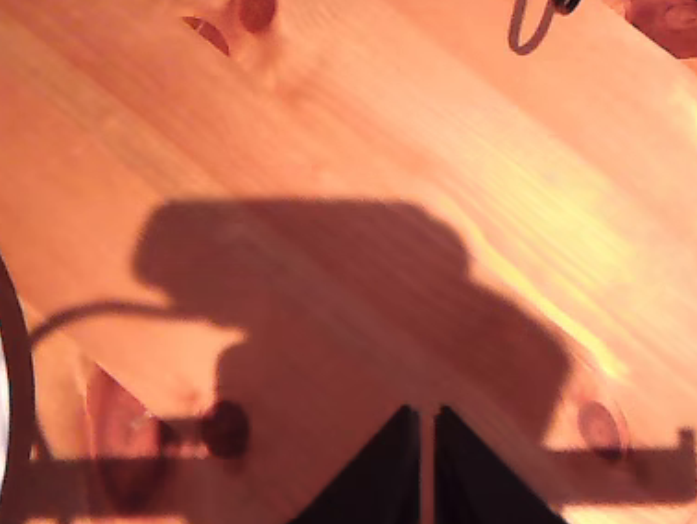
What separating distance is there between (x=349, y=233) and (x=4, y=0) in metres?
0.13

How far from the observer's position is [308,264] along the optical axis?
251 millimetres

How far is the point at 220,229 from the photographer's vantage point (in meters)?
0.25

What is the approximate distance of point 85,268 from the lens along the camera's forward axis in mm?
251

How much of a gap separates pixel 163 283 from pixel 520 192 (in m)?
0.11

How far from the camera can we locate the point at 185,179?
0.26 meters

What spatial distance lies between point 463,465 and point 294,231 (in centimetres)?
15.2

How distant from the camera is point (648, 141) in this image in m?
0.26

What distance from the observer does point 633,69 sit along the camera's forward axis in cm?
26.4

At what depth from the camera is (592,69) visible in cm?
26.4

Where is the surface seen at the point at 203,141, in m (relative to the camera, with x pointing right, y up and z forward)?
(-0.044, 0.037, 0.260)

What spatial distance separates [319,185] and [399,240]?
30 millimetres

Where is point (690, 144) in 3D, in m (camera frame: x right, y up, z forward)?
(0.108, 0.037, 0.259)

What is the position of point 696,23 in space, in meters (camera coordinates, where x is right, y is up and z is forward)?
(0.114, 0.079, 0.268)

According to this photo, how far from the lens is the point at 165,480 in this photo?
9.39 inches

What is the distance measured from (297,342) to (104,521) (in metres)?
0.07

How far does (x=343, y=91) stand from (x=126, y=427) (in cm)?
11.9

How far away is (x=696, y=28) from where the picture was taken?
0.876 ft
